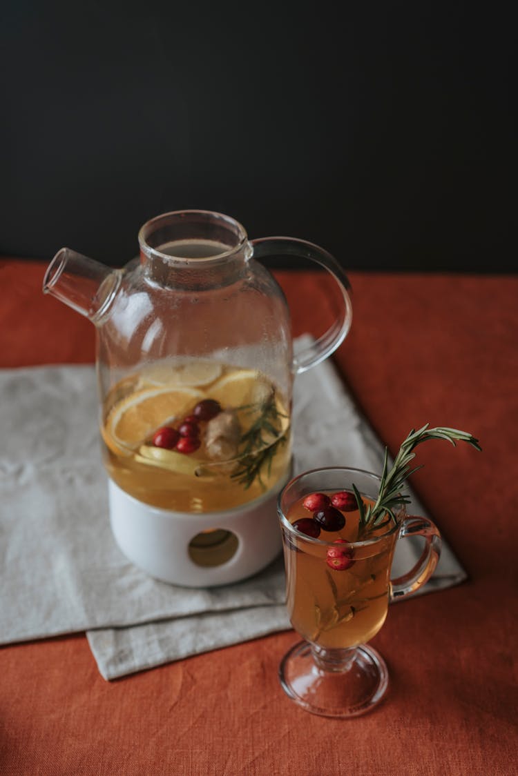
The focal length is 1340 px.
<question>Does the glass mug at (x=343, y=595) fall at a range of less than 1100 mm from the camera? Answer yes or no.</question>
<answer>yes</answer>
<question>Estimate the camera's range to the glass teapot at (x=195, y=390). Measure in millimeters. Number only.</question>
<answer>870</answer>
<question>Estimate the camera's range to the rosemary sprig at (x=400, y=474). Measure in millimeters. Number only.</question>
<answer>774</answer>
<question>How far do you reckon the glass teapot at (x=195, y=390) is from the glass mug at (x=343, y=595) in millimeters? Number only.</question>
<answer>178</answer>
